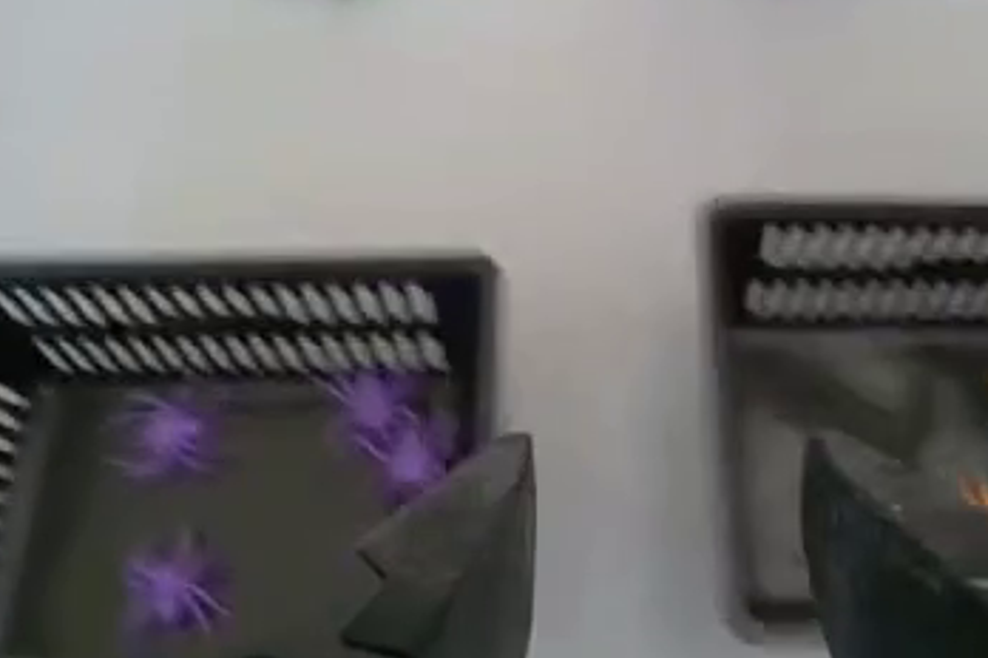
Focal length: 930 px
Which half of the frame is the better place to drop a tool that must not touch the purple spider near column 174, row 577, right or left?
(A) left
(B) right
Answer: B
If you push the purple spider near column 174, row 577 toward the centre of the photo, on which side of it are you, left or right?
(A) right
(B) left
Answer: B
